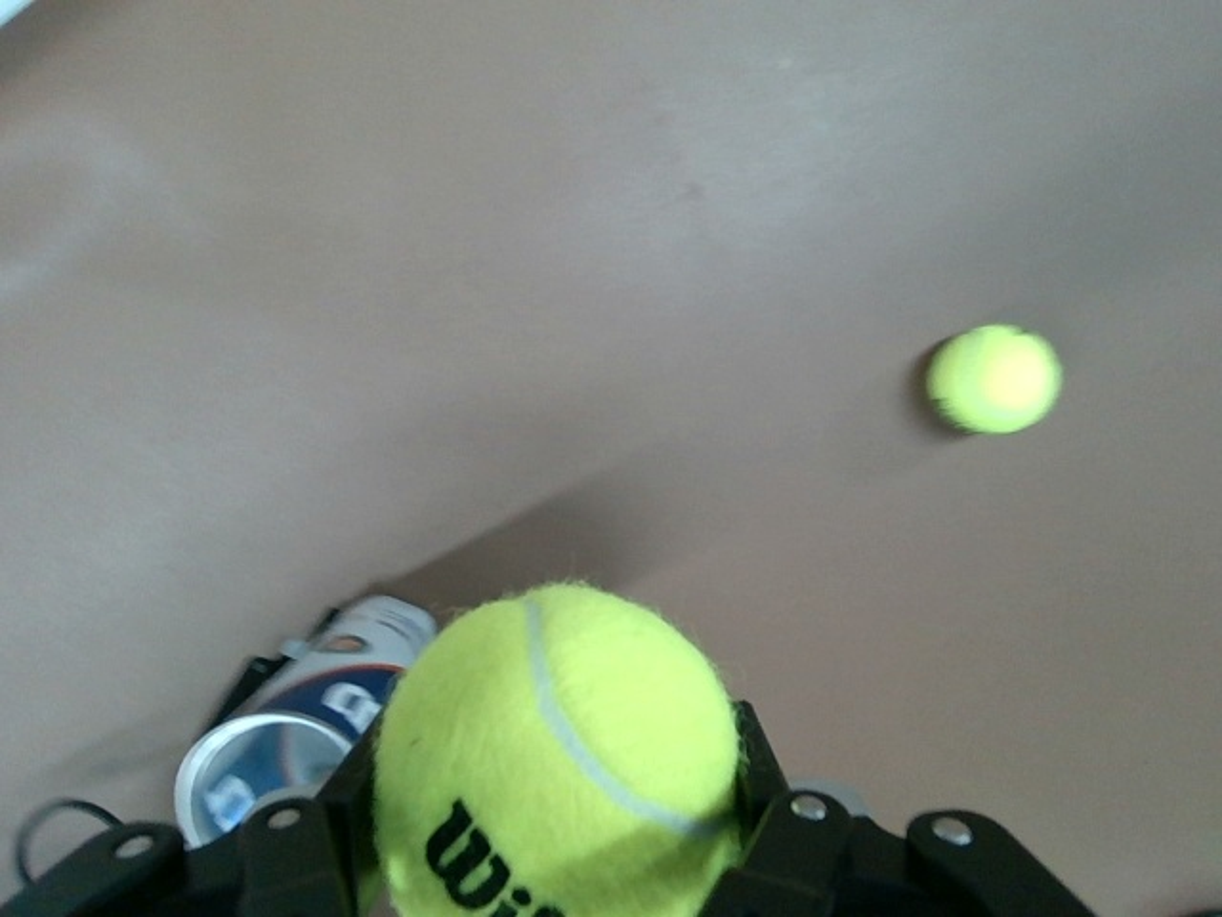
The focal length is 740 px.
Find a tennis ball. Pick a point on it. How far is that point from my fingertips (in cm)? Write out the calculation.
Where the fingertips would meet: at (566, 730), depth ~ 16.4 cm
Tennis ball: at (558, 753), depth ~ 10.7 cm
Forward = object depth - fingertip depth = 10.7 - 16.4 = -5.7 cm
Right of the fingertips ~ 0.3 cm
Down from the fingertips ~ -1.7 cm
Total distance = sqrt(forward**2 + right**2 + down**2) = sqrt((-5.7)**2 + 0.3**2 + (-1.7)**2) = 6.0 cm
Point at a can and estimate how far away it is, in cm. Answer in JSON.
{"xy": [287, 740], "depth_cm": 35.0}
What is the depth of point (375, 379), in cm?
47.0
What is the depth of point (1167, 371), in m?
0.489
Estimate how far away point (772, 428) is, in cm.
48.7
